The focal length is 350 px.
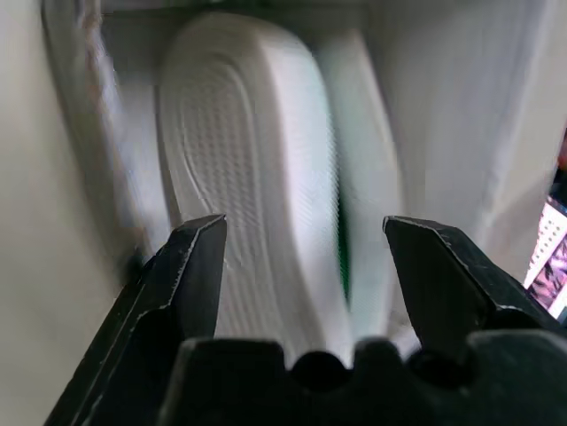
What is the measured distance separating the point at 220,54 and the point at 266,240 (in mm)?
60

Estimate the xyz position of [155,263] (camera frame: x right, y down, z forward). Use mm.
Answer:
(-25, 10, 70)

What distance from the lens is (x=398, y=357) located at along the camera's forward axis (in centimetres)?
5.6

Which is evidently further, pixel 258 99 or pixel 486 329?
pixel 258 99

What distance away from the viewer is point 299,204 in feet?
0.359

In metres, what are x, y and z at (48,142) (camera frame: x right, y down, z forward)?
(-0.067, -0.021, 0.100)

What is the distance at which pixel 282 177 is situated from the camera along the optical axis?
10.6 centimetres

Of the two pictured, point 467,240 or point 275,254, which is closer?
point 467,240

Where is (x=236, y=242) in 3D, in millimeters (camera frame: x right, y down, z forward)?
(-15, 10, 126)

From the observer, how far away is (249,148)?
0.361ft

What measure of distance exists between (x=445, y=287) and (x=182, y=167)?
3.69 inches

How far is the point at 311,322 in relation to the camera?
0.409 ft

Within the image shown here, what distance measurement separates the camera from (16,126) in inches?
3.71

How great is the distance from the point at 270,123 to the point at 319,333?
7.4cm

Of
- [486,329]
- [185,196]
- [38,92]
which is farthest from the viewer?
[185,196]

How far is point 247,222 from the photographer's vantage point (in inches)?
4.72

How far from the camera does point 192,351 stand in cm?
5.4

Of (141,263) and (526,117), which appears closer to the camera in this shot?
(141,263)

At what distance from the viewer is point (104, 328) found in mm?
60

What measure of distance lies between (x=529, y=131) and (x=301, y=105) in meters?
0.090

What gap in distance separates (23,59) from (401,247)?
0.111 metres

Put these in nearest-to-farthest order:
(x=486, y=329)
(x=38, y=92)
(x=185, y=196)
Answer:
1. (x=486, y=329)
2. (x=38, y=92)
3. (x=185, y=196)
